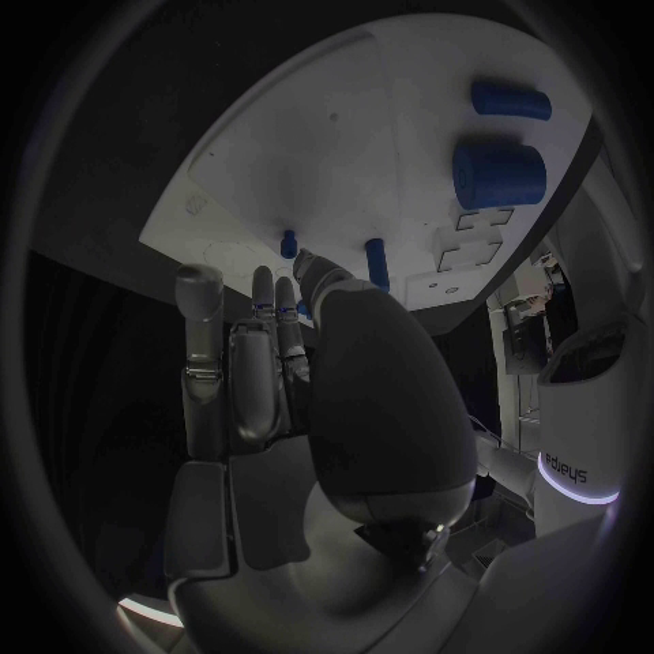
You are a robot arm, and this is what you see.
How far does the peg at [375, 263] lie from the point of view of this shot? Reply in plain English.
The peg at [375, 263] sits about 14.3cm away.

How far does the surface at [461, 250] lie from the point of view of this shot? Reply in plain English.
The surface at [461, 250] sits about 15.0cm away.

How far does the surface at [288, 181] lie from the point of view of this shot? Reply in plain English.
The surface at [288, 181] sits about 9.4cm away.

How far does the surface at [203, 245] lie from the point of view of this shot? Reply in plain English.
The surface at [203, 245] sits about 15.2cm away.

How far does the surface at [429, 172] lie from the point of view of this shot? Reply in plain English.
The surface at [429, 172] sits about 9.7cm away.

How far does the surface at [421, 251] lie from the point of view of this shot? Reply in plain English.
The surface at [421, 251] sits about 18.1cm away.

